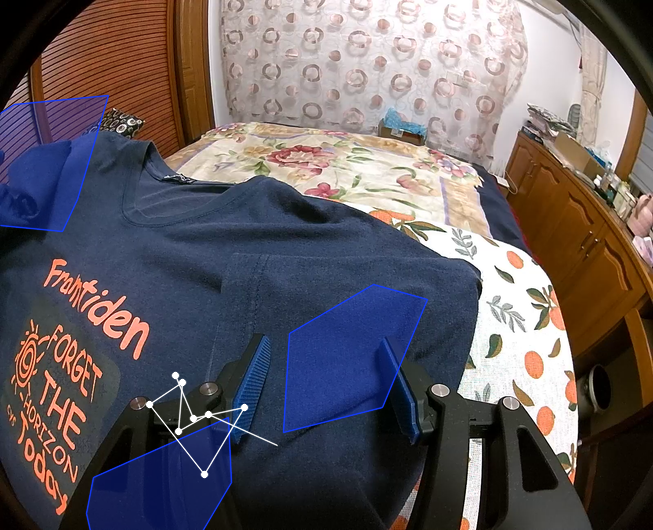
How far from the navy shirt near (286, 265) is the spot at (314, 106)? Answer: About 1.877 m
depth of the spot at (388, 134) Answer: About 1.396 m
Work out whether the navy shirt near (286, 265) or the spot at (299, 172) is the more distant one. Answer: The spot at (299, 172)
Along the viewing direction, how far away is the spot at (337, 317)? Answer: About 0.117 m
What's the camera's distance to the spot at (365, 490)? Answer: About 0.073 m
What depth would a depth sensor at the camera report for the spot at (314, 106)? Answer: About 1.532 m
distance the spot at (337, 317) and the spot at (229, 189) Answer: About 0.146 m
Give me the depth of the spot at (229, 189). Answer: About 0.191 m
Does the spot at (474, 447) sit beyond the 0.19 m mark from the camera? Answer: No
